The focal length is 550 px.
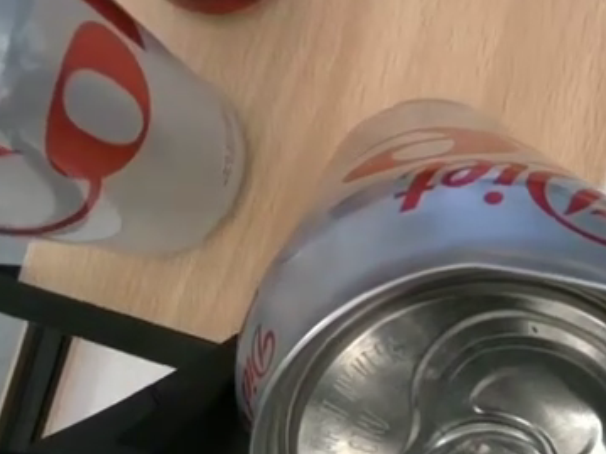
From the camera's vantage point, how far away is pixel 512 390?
2.68 inches

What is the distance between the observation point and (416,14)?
0.187 meters

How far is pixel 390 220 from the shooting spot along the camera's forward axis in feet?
0.247

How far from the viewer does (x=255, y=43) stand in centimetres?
20.0

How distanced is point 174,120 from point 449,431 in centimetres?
10.1

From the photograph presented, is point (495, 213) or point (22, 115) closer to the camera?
point (495, 213)

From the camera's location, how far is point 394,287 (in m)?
0.066

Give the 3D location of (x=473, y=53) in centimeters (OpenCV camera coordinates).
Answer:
(5.7, -5.8, 18.0)

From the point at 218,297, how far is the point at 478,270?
0.140 metres

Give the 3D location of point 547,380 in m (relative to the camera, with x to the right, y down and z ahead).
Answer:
(0.032, 0.020, 0.067)

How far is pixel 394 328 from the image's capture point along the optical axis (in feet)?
0.225

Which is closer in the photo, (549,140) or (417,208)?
(417,208)

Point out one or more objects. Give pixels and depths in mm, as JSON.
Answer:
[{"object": "silver-and-red can", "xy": [29, 134], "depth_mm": 105}]

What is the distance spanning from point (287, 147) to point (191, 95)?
49 millimetres

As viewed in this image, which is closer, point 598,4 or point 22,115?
point 22,115

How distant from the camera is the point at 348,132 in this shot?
0.618 ft

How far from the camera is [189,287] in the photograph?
0.643 ft
